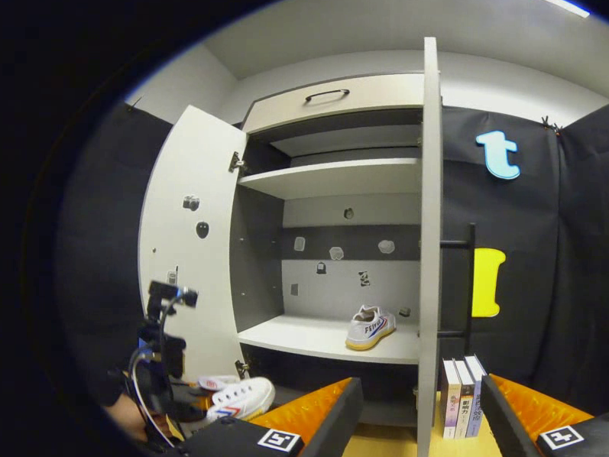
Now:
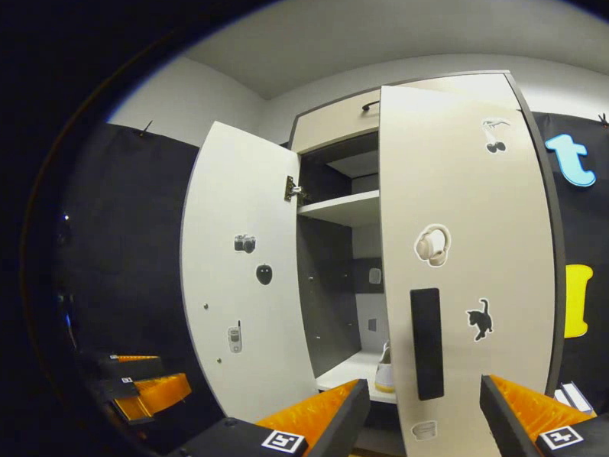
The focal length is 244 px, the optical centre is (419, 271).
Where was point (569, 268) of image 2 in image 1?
[478, 251]
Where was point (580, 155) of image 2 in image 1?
[509, 151]
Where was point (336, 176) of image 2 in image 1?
[277, 154]
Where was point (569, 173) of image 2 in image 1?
[493, 166]
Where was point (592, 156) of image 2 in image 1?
[522, 152]
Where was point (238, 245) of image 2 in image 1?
[185, 204]
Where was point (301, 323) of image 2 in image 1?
[228, 278]
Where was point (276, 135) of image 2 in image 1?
[231, 116]
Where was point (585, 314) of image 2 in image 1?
[497, 296]
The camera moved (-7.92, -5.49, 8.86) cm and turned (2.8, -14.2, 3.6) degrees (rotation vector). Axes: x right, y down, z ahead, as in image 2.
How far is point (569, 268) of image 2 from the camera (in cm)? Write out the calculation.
Same point in image 1: (478, 251)
Lens distortion: too large to triangulate
Depth by eye ≈ 79.5 cm
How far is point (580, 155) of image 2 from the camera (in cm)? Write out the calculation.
Same point in image 1: (509, 151)
Lens distortion: too large to triangulate
Depth by eye ≈ 75.5 cm
